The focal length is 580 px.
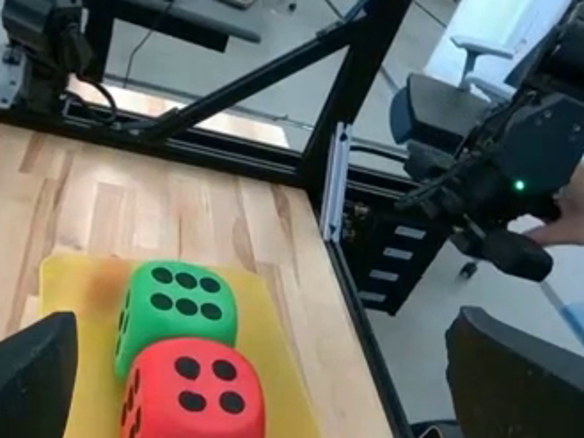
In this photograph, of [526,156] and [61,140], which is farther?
[61,140]

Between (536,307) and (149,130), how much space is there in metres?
2.294

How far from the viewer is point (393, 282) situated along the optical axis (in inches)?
36.00

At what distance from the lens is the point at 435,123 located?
2.146m

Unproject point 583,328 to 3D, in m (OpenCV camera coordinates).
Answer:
(0.416, 0.161, 0.897)

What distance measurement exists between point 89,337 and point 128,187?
0.783 ft

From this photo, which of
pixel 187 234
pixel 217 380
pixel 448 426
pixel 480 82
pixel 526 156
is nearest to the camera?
pixel 217 380

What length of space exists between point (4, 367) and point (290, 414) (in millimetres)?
386

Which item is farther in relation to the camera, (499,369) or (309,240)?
(309,240)

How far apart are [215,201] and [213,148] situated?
103 mm

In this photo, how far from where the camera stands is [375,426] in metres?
0.502

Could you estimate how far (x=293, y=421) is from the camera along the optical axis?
1.427 ft

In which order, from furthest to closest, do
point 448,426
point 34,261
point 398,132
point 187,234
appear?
point 398,132
point 187,234
point 34,261
point 448,426

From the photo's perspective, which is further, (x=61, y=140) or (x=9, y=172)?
(x=61, y=140)

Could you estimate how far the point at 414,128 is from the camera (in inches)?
84.68

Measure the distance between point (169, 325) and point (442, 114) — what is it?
6.614 feet

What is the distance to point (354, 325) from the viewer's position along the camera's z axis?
1.974ft

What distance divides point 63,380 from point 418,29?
4.953 m

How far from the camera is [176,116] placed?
0.711 meters

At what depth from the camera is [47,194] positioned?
0.582 m

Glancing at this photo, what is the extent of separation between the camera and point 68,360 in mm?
96

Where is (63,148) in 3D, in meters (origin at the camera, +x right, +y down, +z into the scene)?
(-0.275, -0.086, 0.662)

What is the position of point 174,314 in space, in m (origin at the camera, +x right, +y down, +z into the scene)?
(-0.083, 0.068, 0.397)
